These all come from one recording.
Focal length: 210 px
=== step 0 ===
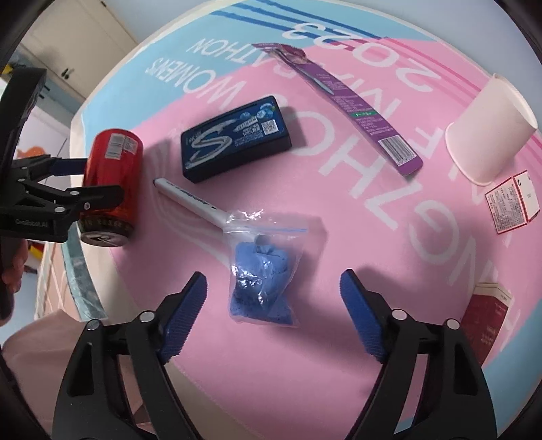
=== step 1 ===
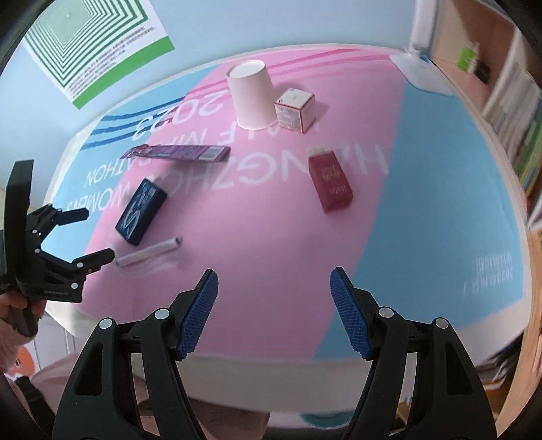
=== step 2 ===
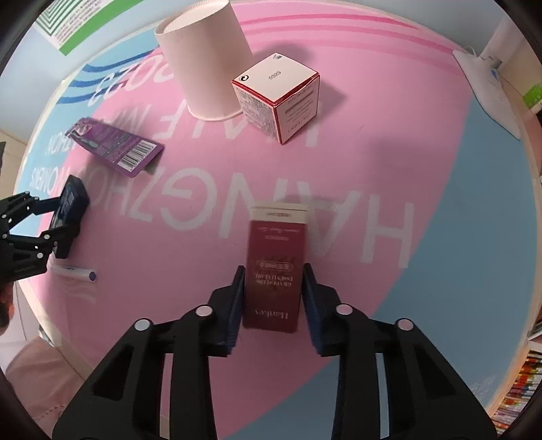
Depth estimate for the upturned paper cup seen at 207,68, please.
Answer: 10.2 centimeters
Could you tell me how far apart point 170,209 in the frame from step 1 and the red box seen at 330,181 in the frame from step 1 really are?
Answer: 20.9 centimeters
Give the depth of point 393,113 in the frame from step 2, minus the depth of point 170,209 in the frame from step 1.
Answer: -12.5 centimeters
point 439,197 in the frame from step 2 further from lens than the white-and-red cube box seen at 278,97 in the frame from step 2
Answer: Yes
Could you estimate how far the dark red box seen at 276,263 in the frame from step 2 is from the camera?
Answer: 10.0 centimeters
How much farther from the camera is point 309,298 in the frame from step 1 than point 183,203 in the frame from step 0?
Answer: 2.7 centimeters
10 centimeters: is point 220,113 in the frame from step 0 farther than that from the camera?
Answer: Yes
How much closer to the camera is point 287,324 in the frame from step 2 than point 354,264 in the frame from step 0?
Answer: 3.6 centimeters
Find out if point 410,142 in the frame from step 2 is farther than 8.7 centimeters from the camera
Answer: Yes
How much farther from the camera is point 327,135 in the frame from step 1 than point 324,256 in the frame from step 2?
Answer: 12.9 centimeters
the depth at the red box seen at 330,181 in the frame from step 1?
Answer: 19.9 centimeters
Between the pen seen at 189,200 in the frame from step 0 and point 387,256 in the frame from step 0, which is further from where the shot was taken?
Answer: The pen seen at 189,200 in the frame from step 0
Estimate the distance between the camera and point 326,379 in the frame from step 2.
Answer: 10.9 centimeters
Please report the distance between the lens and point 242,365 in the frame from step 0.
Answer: 12.7 centimeters
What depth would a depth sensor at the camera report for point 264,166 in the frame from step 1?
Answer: 25.3 centimeters
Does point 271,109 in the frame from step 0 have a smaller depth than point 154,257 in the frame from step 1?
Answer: Yes
